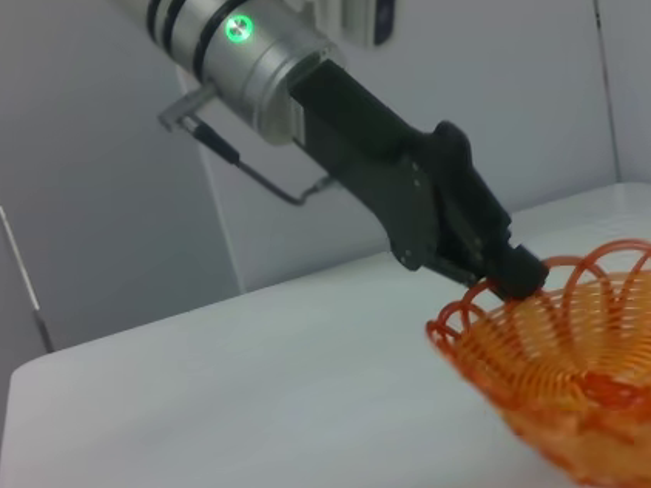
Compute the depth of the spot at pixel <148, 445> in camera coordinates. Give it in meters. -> ~0.548 m.
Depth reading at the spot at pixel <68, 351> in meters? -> ~0.793 m.
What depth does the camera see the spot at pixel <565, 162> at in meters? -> ~0.913 m.
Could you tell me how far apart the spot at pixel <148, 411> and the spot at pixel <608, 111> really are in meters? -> ~0.553 m.
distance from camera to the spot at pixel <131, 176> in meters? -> ~1.121 m.
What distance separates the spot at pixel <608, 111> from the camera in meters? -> ~0.913 m.
